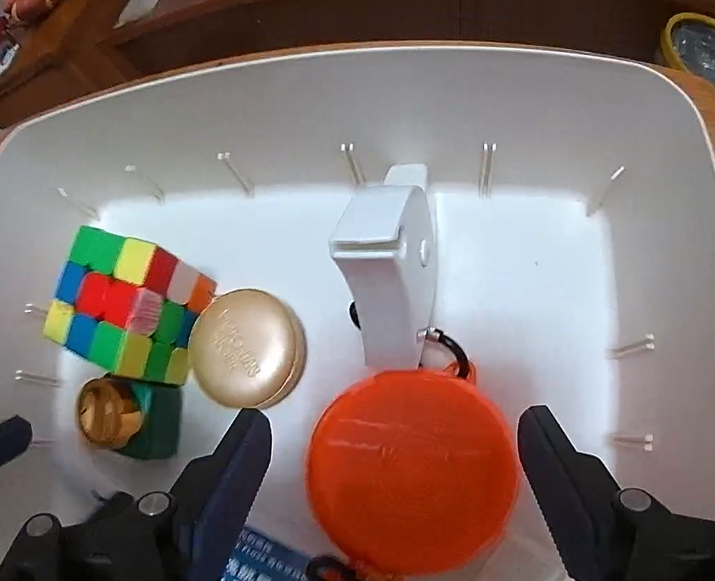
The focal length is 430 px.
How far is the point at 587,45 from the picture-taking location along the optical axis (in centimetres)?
77.6

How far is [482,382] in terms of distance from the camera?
6.73 inches

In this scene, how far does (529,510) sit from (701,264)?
116 millimetres

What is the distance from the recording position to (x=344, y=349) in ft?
0.611

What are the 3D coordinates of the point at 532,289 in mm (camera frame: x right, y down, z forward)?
(75, 0, 177)

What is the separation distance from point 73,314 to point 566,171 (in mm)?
218

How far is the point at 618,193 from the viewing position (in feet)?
0.508

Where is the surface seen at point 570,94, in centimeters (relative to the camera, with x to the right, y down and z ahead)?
(7.1, -6.8, 12.5)

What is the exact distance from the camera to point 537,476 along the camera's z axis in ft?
0.302

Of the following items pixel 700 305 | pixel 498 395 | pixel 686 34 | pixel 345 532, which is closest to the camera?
pixel 700 305

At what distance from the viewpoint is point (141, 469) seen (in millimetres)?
189

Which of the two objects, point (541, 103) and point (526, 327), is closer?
point (541, 103)

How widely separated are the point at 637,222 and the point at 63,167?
278 millimetres

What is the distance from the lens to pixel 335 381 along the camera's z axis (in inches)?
7.21

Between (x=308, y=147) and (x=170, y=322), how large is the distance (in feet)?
0.311

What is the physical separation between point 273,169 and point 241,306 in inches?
2.57

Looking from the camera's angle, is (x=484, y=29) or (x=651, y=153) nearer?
(x=651, y=153)

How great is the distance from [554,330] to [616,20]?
0.913 metres

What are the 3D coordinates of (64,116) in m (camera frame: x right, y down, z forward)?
(-0.137, -0.080, 0.155)

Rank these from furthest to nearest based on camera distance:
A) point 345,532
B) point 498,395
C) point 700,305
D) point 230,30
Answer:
point 230,30 → point 498,395 → point 345,532 → point 700,305

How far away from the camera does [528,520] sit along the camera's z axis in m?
0.151

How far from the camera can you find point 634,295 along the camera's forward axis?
147mm

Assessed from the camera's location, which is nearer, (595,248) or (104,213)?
(595,248)
